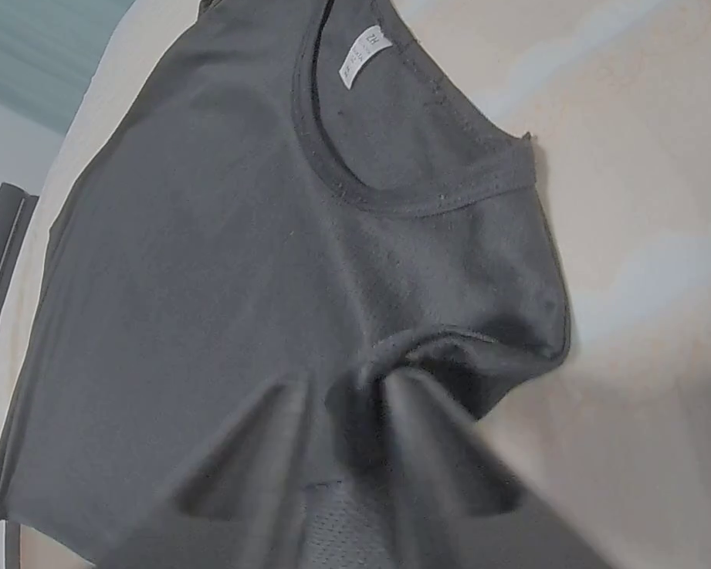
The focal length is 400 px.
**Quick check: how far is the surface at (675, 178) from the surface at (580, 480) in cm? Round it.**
8 centimeters

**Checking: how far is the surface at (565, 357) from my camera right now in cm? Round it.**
10 centimeters

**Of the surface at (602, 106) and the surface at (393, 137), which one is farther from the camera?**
the surface at (393, 137)

